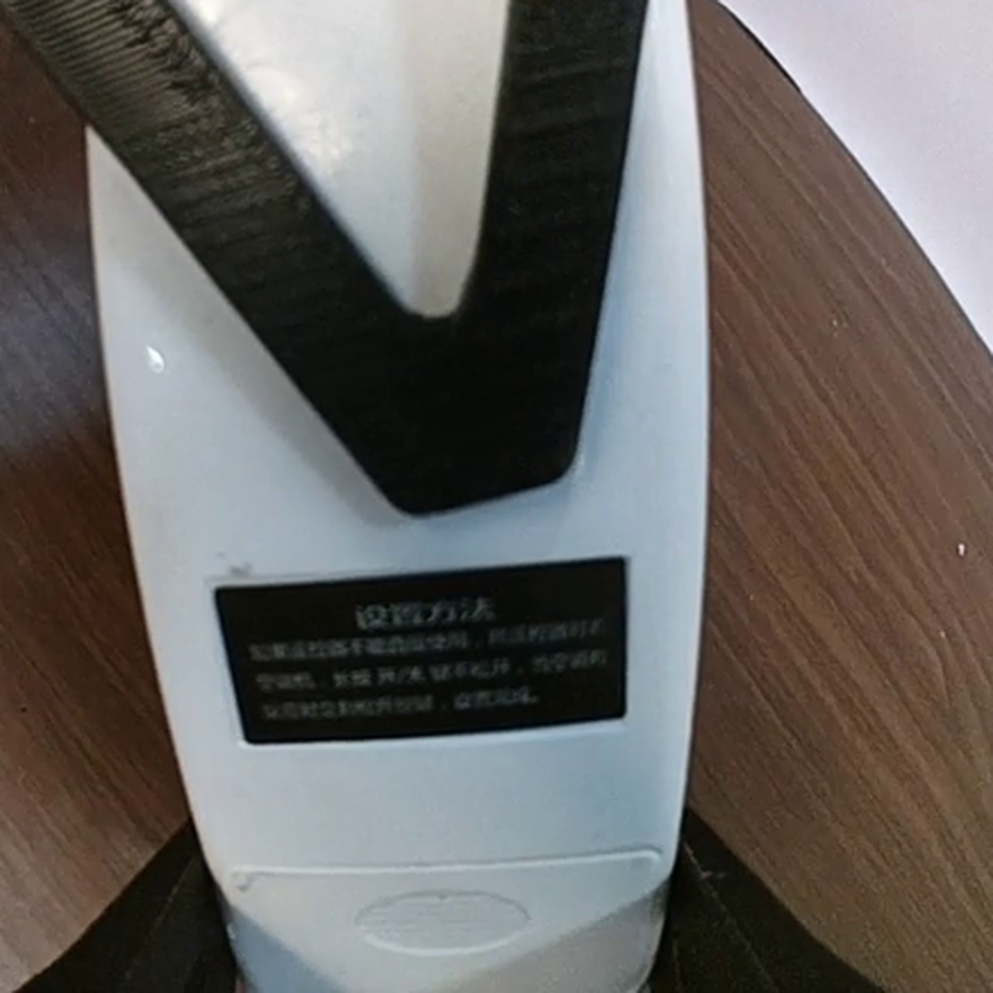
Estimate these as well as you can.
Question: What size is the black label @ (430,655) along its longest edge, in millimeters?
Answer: 36

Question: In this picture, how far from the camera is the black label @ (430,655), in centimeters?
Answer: 6.7

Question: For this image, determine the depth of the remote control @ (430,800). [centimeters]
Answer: 7.0

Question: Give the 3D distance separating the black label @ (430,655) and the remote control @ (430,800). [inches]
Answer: 0.7

